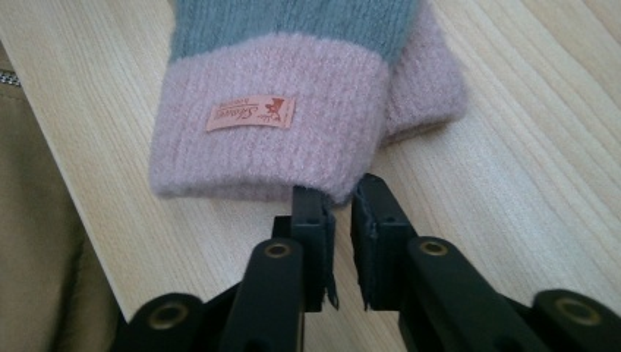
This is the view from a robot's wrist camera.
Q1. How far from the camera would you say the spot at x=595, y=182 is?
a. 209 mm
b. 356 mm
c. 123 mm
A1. c

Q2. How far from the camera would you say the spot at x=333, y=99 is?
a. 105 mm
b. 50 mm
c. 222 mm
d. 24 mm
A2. a

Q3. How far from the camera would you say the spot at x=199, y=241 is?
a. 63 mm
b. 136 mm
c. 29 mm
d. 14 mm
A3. b

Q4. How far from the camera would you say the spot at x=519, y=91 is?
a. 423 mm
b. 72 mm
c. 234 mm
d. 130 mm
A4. d

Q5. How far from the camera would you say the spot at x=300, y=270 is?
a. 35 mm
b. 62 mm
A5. b

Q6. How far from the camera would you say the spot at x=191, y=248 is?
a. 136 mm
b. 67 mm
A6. a

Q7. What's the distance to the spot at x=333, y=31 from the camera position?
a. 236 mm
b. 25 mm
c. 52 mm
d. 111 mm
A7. d

